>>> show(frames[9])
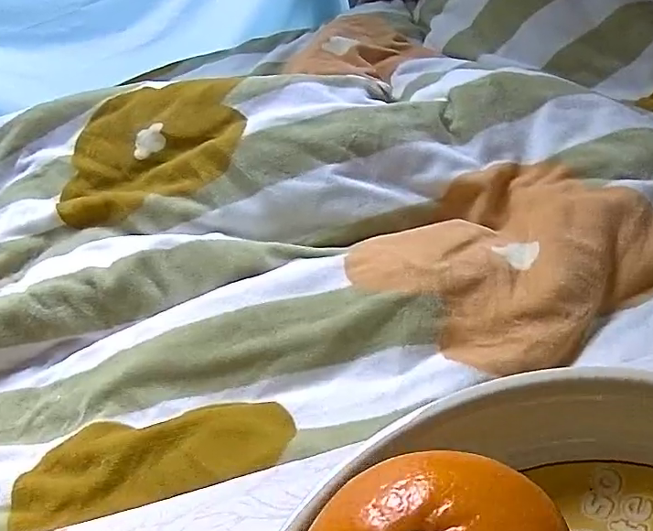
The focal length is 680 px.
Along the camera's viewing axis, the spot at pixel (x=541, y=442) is 206 millimetres out.
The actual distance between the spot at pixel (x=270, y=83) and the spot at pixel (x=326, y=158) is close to 168 millimetres.
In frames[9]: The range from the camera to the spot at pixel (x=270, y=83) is 800 millimetres.
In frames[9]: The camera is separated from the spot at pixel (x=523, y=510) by 115 millimetres.
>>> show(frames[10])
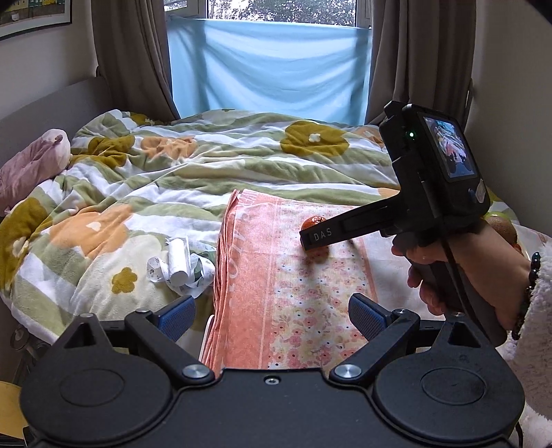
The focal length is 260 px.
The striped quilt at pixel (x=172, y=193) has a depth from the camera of 764 millimetres.
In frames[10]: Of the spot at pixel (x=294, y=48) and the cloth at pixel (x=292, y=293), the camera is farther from the spot at pixel (x=294, y=48).
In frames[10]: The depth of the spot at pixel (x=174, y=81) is 1290 millimetres.
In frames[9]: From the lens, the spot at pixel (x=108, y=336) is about 634 millimetres away.
